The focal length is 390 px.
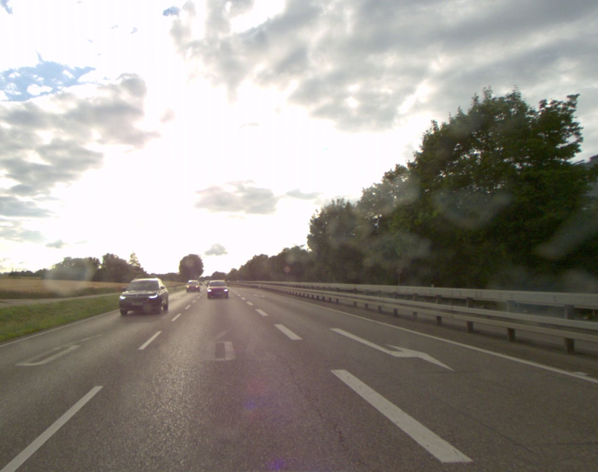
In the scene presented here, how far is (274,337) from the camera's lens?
34.3ft

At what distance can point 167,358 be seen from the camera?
24.5 feet

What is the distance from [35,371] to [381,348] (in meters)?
7.31

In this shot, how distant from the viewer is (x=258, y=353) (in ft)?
26.8

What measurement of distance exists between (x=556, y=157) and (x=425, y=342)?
20700 millimetres

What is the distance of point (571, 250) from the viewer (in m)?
24.7

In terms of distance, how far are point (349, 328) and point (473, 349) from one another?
13.2 feet

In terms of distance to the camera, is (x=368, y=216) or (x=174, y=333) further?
(x=368, y=216)

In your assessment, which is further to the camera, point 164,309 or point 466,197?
point 466,197

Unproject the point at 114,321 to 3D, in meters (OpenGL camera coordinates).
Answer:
(-7.52, -3.44, -14.27)

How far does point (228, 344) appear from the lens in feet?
29.9

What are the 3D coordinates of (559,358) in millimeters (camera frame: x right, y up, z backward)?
(4619, -2311, -8132)

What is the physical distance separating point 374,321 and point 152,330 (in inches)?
298

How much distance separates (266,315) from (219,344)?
287 inches

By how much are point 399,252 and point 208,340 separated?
27250 mm

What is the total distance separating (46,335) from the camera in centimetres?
1039

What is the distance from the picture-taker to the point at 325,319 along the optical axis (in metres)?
14.9

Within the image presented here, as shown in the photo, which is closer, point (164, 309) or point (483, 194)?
point (164, 309)

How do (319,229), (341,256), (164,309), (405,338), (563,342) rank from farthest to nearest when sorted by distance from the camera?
(319,229) → (341,256) → (164,309) → (405,338) → (563,342)

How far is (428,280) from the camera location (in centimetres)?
3670

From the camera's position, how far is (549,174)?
24.4m

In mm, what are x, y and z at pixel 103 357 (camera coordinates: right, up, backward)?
(-4212, -2610, -7411)

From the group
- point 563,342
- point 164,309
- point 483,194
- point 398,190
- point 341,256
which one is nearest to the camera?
point 563,342
